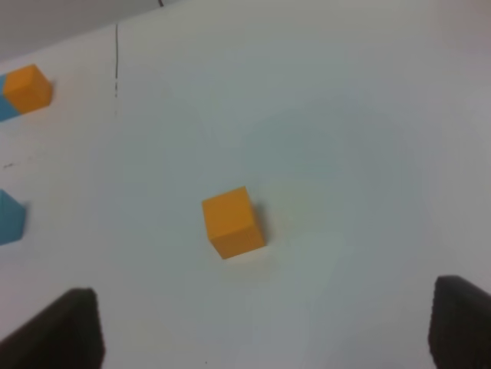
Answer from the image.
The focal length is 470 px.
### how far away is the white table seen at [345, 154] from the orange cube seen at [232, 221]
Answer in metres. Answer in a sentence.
distance from the orange cube seen at [232, 221] to the white table seen at [345, 154] is roughly 0.143 m

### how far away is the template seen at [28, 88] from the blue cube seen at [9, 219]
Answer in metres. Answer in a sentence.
distance from the blue cube seen at [9, 219] to the template seen at [28, 88] is roughly 0.189 m

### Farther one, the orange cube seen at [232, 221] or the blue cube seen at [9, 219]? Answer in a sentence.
Of the pair the orange cube seen at [232, 221] and the blue cube seen at [9, 219], the one farther out is the blue cube.

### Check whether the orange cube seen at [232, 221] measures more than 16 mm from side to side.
Yes

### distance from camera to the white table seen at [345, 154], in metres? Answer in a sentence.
From the lens, the white table seen at [345, 154] is about 0.453 m away.

